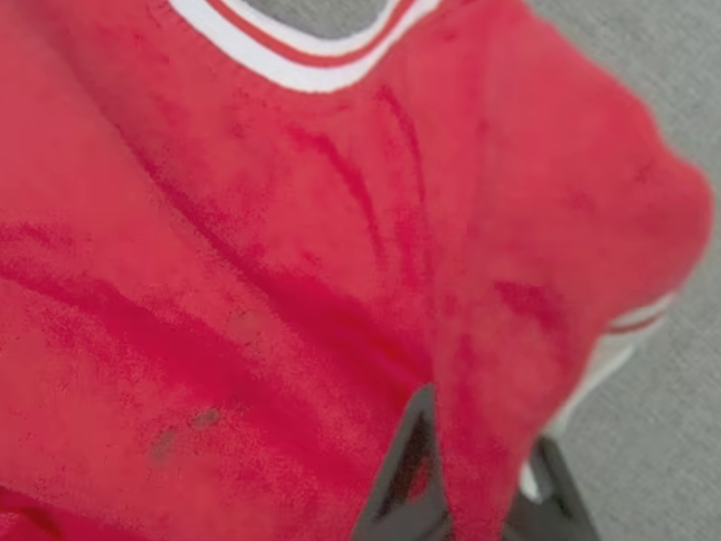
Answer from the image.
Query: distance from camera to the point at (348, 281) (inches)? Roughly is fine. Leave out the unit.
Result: 8
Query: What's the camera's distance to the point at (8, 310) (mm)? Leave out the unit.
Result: 198
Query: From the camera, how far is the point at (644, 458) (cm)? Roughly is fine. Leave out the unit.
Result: 22
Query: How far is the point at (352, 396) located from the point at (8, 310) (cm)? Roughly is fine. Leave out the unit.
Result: 9
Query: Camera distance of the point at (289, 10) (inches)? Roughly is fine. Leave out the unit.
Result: 9
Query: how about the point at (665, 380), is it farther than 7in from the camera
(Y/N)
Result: Y
